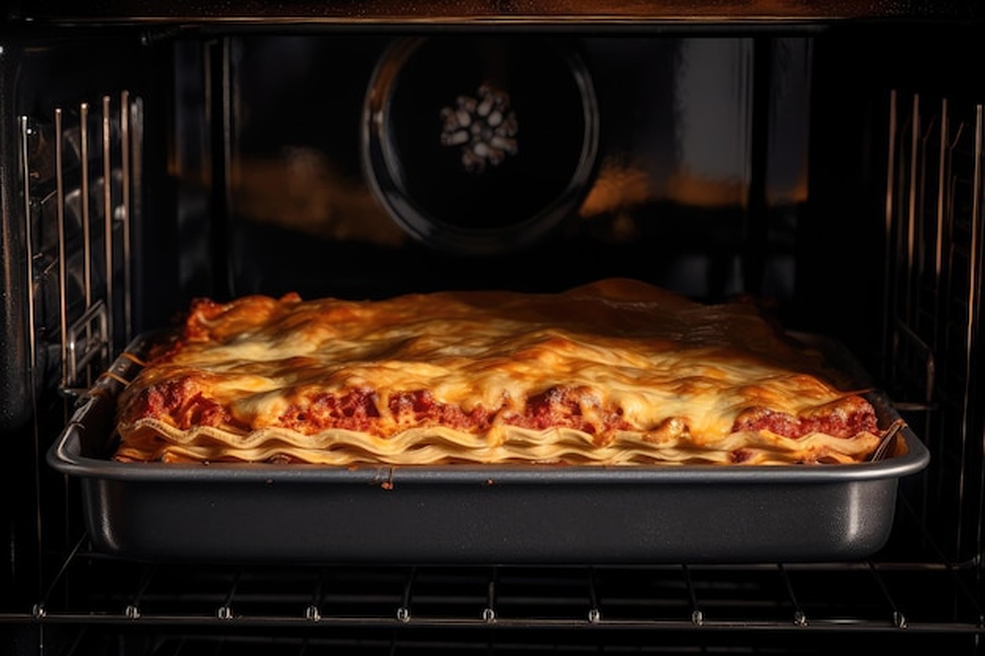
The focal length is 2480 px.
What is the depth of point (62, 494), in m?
1.12
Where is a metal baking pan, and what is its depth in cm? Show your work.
Position in the image: (475, 507)
Edge pixels: (47, 456), (891, 513)
Size in pixels = sqrt((891 - 47)^2 + (513 - 456)^2) = 846 px
Physical size ≈ 34.5 cm
Distance from the camera = focal length * physical size / size in pixels = 2480 * 34.5 / 846 = 101.1 cm
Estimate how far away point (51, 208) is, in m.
1.08
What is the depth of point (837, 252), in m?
1.23
